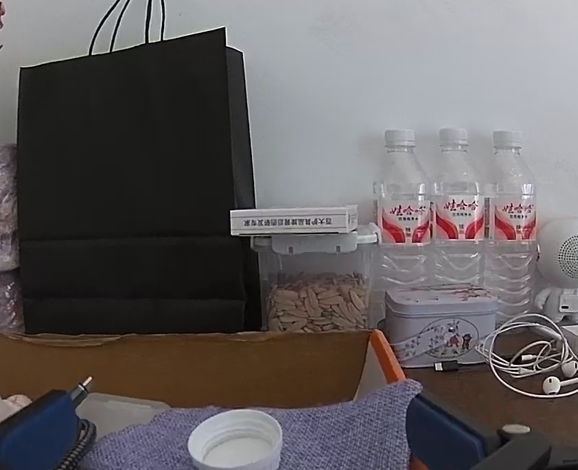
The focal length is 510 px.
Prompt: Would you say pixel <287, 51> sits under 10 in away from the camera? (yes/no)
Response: No.

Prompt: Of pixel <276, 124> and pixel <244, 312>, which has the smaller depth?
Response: Pixel <244, 312>.

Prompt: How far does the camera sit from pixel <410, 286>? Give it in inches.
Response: Roughly 20.9 in.

